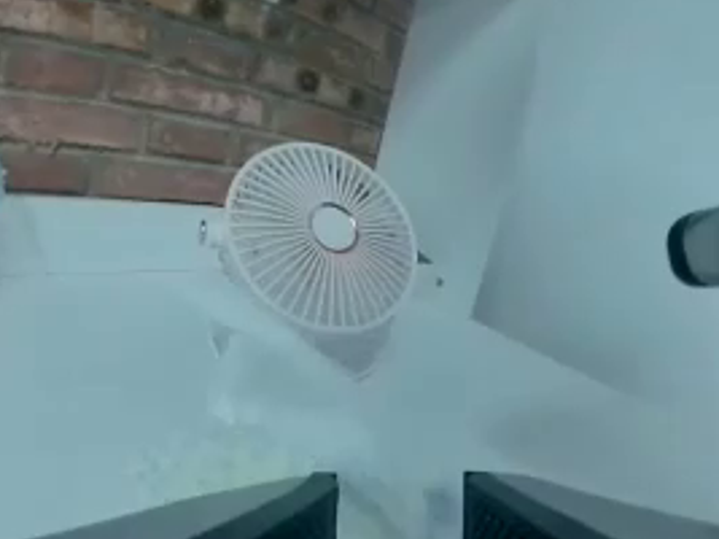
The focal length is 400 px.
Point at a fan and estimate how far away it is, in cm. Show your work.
Location: (319, 238)
Edges: (241, 173), (398, 304)
Span in the image = √((398 - 241)² + (304 - 173)²) = 204 px
True span ≈ 14.3 cm
Depth = focal length × true span / span in the image = 400 × 14.3 / 204 = 28.0 cm
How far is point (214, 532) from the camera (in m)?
0.073
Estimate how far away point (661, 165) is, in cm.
65.9
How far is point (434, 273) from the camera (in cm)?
59.1
